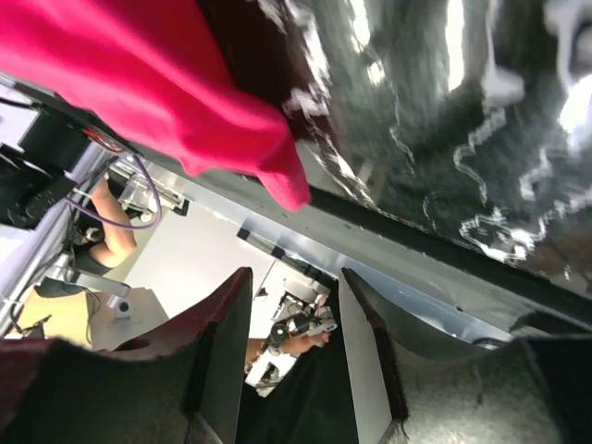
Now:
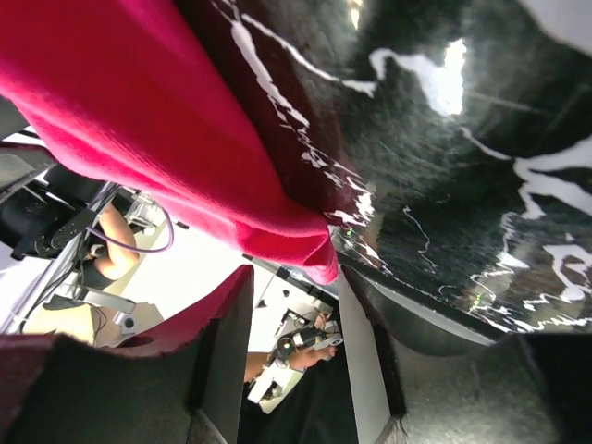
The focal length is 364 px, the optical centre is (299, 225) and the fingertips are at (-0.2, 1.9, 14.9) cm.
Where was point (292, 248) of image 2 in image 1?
[244, 145]
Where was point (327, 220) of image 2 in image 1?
[288, 120]
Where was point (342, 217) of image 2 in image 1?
[302, 106]
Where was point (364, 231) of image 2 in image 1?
[330, 125]
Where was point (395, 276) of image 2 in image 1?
[376, 204]
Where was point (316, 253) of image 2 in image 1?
[274, 156]
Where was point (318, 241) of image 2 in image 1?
[275, 138]
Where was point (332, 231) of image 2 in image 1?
[298, 144]
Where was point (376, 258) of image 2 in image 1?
[352, 178]
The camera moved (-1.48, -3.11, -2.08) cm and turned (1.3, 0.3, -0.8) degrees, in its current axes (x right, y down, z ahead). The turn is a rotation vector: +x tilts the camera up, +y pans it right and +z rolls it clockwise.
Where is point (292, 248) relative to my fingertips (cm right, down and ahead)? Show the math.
In image 1: (244, 145)
Lens distortion: small
Corrected for the turn = (244, 145) rotated by (-1.3, -0.3, 0.8) degrees = (243, 153)
Shift in y = 153 - 248 = -95 px
Pixels from centre = 153 - 225 = -72 px
Depth = (focal length * move down - pixels from centre * move ahead) / shift = (364 * (-3.11) - (-72) * (-2.08)) / (-95) = (-1132.04 - 149.76) / (-95) = -1281.8 / (-95) = 13.5 cm
Right of the camera = (x - centre x) * depth / focal length = (292 - 299) * 13.5 / 364 = -0.3 cm
Down from the camera = (y - centre y) * depth / focal length = (248 - 225) * 13.5 / 364 = 0.9 cm
Offset = (right, down, depth) - fingertips = (-0.3, 0.9, 13.5) - (-0.2, 1.9, 14.9) = (-0.1, -1.0, -1.4) cm
If I closed now, would that point be between the fingertips? no
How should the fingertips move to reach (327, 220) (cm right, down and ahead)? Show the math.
In image 1: (288, 120)
Lens distortion: small
Corrected for the turn = (288, 120) rotated by (-1.3, -0.3, 0.8) degrees = (288, 129)
Shift in y = 129 - 220 = -91 px
Pixels from centre = 129 - 225 = -96 px
Depth = (focal length * move down - pixels from centre * move ahead) / shift = (364 * (-3.11) - (-96) * (-2.08)) / (-91) = (-1132.04 - 199.68) / (-91) = -1331.72 / (-91) = 14.6 cm
Right of the camera = (x - centre x) * depth / focal length = (327 - 299) * 14.6 / 364 = 1.1 cm
Down from the camera = (y - centre y) * depth / focal length = (220 - 225) * 14.6 / 364 = -0.2 cm
Offset = (right, down, depth) - fingertips = (1.1, -0.2, 14.6) - (-0.2, 1.9, 14.9) = (1.3, -2.1, -0.3) cm
If I closed now, would that point be between the fingertips? maybe
